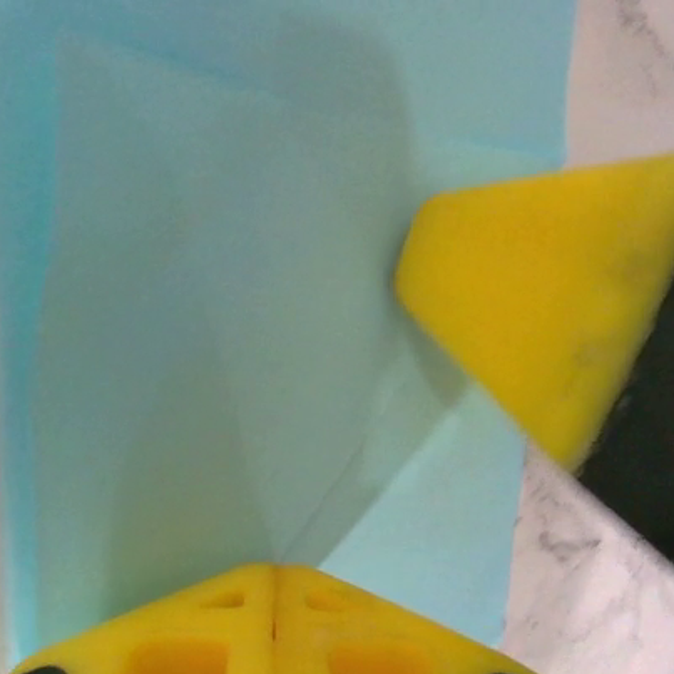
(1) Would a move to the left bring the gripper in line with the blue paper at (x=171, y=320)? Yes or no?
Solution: Yes.
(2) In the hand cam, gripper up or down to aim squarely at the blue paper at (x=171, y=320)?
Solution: up
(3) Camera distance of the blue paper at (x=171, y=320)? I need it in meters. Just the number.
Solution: 0.076
